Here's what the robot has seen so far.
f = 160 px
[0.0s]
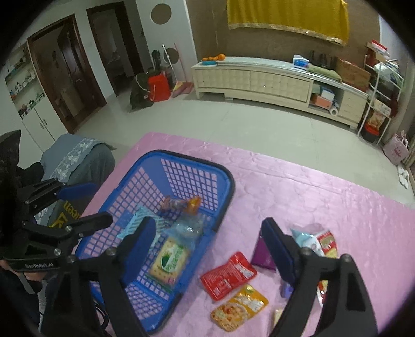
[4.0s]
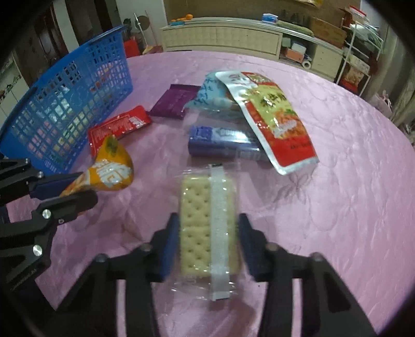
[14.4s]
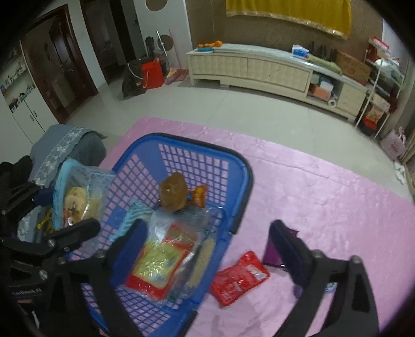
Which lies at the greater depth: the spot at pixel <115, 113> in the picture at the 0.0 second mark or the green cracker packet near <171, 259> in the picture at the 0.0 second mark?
the spot at pixel <115, 113> in the picture at the 0.0 second mark
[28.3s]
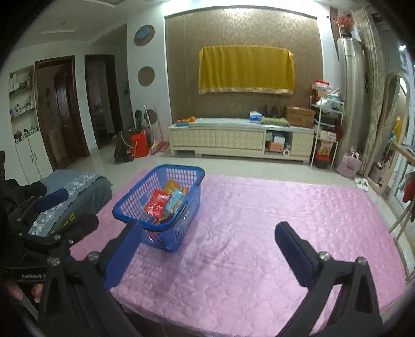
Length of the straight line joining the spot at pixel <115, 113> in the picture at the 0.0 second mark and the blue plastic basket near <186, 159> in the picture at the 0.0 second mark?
approximately 2139 millimetres
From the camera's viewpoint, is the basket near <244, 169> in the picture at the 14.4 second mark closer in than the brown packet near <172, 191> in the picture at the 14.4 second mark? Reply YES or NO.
YES
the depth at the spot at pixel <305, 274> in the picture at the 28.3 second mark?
approximately 62 millimetres
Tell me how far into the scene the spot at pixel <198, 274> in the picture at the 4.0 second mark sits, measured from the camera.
approximately 91 millimetres
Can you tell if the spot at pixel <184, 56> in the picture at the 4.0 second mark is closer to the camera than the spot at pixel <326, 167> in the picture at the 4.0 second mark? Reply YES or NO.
NO
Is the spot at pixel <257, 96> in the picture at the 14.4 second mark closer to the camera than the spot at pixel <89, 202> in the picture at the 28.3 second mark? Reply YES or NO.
NO
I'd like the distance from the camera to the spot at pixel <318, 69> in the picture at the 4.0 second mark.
approximately 914 millimetres
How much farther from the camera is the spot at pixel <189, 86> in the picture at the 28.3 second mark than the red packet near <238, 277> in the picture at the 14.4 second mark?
1622 millimetres
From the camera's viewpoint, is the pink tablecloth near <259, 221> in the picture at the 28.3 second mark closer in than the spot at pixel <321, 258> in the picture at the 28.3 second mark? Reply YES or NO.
NO
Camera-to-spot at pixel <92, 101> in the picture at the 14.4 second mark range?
approximately 1760 millimetres
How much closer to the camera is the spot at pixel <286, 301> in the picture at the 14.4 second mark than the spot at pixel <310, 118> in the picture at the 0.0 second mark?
984 millimetres
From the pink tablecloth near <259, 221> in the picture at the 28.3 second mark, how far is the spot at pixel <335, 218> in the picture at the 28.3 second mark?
approximately 284 millimetres
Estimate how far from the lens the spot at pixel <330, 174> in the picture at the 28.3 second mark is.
approximately 1419 millimetres
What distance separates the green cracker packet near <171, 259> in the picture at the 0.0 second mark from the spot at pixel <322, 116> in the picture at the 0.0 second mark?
approximately 1639 millimetres
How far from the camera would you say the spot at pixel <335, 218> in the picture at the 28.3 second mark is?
approximately 400 millimetres
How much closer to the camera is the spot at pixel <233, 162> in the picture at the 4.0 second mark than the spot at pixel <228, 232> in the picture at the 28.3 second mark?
276 millimetres
